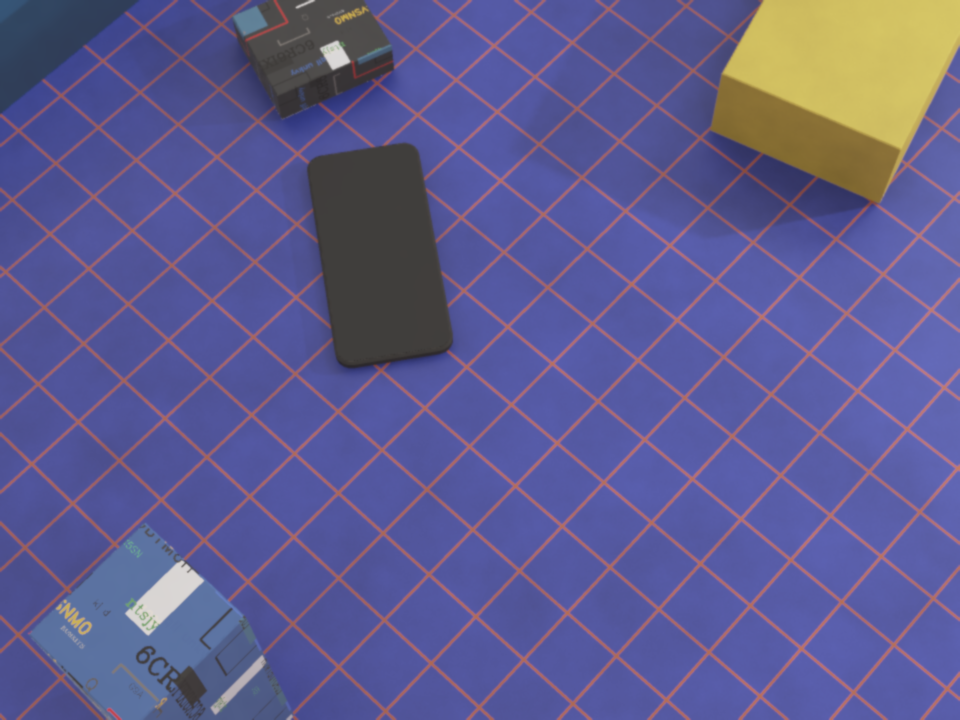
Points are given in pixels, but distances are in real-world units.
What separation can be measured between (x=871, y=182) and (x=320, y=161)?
352 millimetres

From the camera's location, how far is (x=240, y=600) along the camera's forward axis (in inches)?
38.79

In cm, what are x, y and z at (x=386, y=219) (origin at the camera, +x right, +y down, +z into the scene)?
(-5.9, -8.9, 108.1)

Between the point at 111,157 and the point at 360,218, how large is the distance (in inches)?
6.83

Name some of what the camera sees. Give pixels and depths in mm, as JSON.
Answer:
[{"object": "phone", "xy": [379, 256], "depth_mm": 1070}]

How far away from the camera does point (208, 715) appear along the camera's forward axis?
831mm

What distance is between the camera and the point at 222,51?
1.15m

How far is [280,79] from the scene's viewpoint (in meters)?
1.10

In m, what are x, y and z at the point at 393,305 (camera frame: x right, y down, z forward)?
(-0.054, -0.034, 1.055)

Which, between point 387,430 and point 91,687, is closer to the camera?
point 91,687

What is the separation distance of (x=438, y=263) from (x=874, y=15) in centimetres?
31.6

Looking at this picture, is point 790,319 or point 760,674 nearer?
point 760,674

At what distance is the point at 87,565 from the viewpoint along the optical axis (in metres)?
1.00

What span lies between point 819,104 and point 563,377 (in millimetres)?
230

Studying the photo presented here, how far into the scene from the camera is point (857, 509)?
100.3 cm

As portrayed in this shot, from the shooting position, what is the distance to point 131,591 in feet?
2.57

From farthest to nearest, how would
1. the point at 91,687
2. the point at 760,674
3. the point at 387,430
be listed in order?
1. the point at 387,430
2. the point at 760,674
3. the point at 91,687

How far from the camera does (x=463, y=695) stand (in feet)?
3.15
